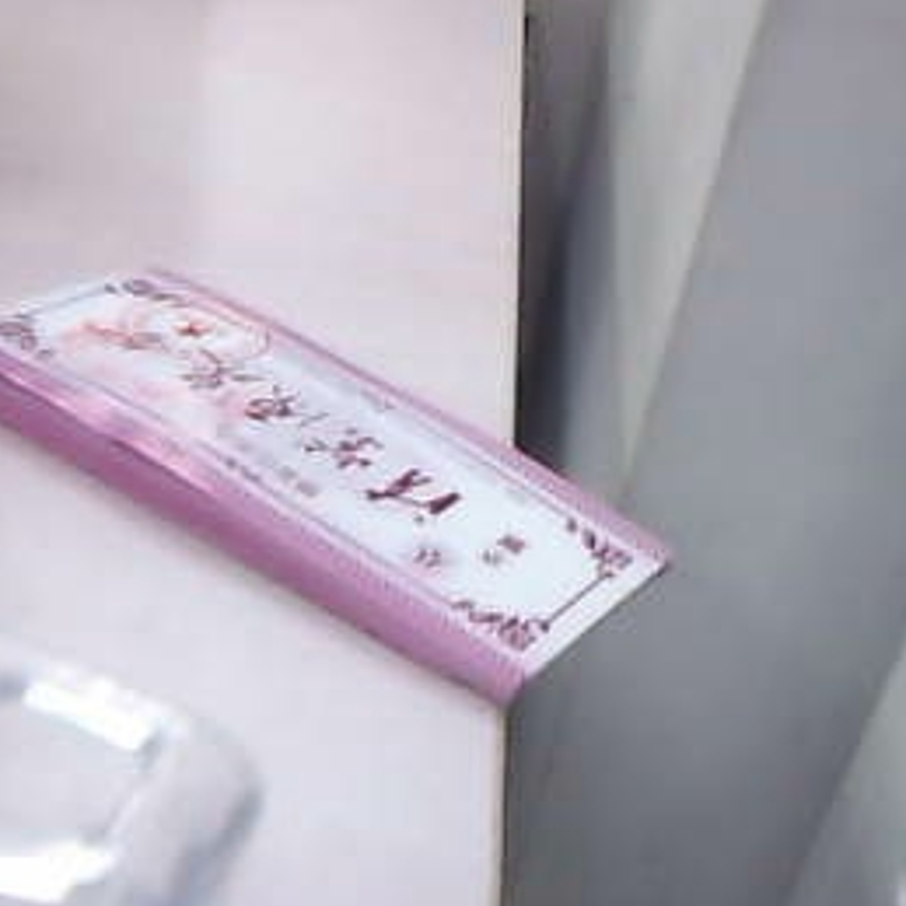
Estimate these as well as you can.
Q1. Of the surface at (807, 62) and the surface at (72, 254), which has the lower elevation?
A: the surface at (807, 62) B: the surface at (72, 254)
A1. B: the surface at (72, 254)

